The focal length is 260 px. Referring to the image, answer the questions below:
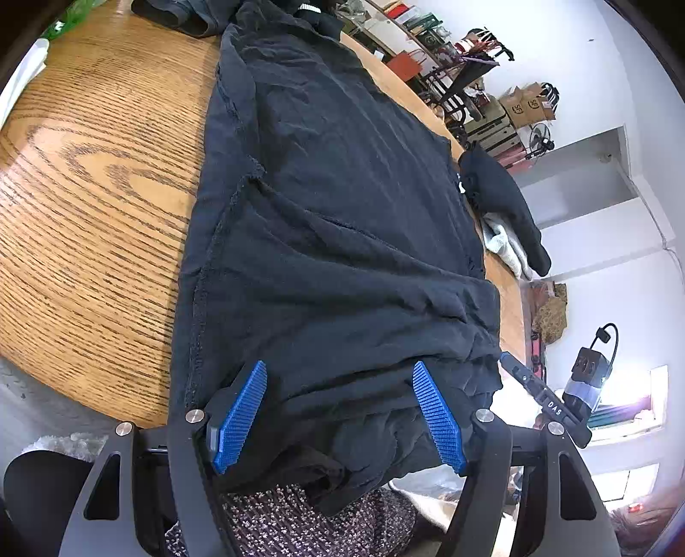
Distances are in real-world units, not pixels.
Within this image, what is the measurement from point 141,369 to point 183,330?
2.9 centimetres

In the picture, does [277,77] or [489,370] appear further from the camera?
[489,370]

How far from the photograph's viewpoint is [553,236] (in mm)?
2702

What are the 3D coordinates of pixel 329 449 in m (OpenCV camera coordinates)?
(-0.006, 0.092, 0.138)

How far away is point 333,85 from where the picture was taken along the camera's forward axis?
22.8cm

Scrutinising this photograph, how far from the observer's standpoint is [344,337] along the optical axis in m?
0.161

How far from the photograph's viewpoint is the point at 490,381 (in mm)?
254

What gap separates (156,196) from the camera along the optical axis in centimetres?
10.8

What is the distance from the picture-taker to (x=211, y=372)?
0.106m

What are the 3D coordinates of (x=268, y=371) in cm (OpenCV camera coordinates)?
(-3.6, 3.9, 12.7)

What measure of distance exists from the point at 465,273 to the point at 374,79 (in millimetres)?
350

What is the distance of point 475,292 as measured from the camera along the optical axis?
267 millimetres

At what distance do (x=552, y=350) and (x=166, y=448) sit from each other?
373.6 cm

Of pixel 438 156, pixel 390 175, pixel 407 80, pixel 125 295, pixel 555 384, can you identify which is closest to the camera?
pixel 125 295

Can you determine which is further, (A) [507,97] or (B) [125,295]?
(A) [507,97]

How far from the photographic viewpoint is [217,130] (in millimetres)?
131

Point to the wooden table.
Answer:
(99, 205)

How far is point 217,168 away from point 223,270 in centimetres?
6.3
